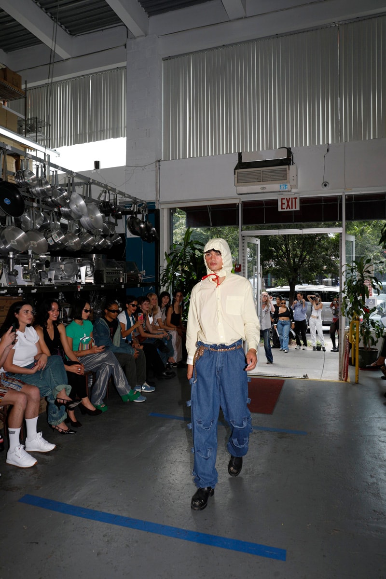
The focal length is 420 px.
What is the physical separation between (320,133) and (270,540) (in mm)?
5725

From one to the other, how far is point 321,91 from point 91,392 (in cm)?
548

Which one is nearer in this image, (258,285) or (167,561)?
(167,561)

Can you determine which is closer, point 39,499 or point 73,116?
point 39,499

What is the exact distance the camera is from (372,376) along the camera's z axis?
238 inches

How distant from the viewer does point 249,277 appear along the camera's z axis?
700cm

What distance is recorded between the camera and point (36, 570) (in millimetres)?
2020

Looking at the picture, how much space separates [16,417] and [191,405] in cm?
146

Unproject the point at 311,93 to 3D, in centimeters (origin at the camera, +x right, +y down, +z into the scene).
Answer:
(182, -301, 643)

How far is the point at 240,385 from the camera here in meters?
2.60

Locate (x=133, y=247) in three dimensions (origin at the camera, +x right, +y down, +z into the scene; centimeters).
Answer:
(-104, -74, 730)

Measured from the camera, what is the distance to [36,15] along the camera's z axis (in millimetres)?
6578

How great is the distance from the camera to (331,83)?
6.32 meters

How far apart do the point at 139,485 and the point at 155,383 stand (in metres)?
2.73

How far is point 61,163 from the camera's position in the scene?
8.20 m

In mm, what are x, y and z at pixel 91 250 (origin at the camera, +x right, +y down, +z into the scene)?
(-1574, -609, 6473)

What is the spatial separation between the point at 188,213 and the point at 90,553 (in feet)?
18.7

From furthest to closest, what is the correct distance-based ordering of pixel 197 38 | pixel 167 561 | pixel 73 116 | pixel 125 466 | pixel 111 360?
pixel 73 116 → pixel 197 38 → pixel 111 360 → pixel 125 466 → pixel 167 561

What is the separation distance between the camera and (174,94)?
7.23 metres

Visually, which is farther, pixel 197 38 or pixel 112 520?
pixel 197 38

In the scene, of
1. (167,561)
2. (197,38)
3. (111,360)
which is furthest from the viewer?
(197,38)

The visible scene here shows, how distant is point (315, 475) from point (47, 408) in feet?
7.87

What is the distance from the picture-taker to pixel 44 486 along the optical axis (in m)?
2.81
